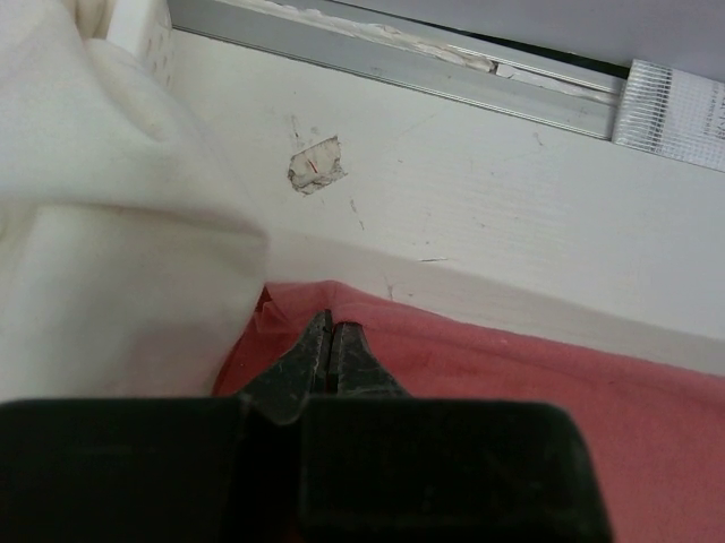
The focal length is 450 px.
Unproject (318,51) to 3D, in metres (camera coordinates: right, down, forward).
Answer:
(-0.019, -0.125, 0.245)

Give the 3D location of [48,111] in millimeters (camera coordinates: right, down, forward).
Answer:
(-68, -37, 98)

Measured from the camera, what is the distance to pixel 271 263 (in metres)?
0.20

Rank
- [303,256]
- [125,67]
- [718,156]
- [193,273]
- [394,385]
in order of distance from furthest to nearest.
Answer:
[718,156] → [303,256] → [193,273] → [125,67] → [394,385]

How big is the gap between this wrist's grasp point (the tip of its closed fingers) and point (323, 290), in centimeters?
5.0

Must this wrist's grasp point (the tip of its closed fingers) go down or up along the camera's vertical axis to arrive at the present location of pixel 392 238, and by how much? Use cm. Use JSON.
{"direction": "up", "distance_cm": 3.4}

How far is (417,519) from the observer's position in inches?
1.17

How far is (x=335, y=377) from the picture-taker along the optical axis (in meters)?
0.09

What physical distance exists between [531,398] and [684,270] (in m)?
0.10

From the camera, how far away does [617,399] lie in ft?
0.66

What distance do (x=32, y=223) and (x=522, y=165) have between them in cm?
20.3

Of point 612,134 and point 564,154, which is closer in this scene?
point 564,154

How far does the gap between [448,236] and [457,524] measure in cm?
19.0

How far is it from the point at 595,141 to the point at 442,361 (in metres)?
0.14

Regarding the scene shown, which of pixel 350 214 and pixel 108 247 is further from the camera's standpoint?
pixel 350 214

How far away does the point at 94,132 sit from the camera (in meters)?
0.10

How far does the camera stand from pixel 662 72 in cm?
24.7

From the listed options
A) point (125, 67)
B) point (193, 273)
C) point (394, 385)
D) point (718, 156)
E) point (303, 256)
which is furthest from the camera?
point (718, 156)

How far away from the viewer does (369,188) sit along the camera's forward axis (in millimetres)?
212

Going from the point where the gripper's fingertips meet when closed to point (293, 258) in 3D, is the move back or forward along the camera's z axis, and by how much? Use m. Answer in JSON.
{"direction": "forward", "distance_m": 0.055}

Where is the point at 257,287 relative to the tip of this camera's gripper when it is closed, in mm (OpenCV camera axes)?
(-28, -13, 4)

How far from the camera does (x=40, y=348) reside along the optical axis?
10.4 cm

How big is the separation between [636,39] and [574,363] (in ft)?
0.57

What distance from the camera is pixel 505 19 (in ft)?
0.78

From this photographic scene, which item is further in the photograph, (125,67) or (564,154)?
(564,154)

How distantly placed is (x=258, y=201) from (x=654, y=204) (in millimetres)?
197

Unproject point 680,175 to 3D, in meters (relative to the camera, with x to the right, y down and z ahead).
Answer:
(0.168, -0.052, 0.227)
